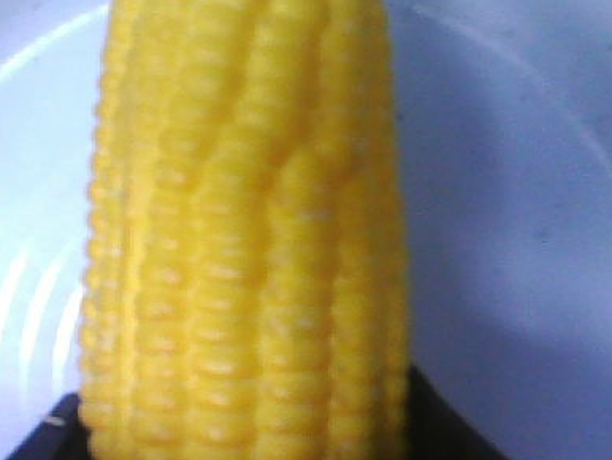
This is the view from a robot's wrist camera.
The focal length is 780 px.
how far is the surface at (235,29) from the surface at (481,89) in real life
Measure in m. 0.059
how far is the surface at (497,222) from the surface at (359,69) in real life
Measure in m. 0.051
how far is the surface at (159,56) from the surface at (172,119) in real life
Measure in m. 0.010
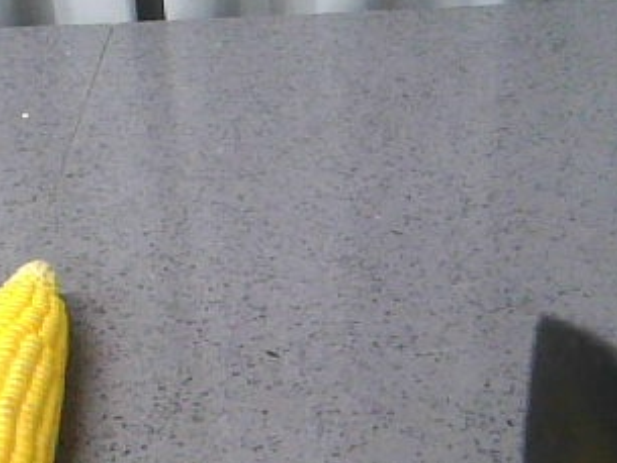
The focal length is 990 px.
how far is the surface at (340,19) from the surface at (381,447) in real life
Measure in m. 0.404
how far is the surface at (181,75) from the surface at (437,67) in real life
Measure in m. 0.168
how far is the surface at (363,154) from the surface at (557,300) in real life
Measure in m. 0.150
